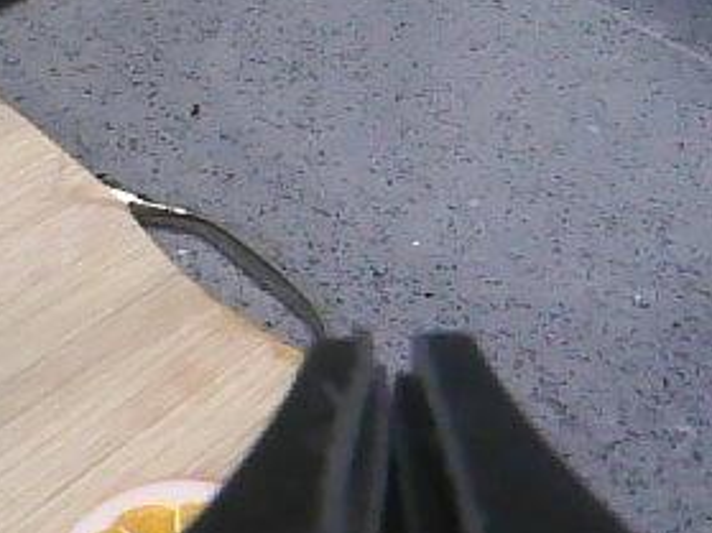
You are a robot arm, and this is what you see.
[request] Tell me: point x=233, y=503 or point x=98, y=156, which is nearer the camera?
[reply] point x=233, y=503
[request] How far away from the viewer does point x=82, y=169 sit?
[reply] around 14.7 inches
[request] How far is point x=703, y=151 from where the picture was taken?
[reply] around 16.5 inches
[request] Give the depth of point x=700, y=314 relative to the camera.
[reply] around 14.6 inches
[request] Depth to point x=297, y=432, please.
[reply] around 4.0 inches
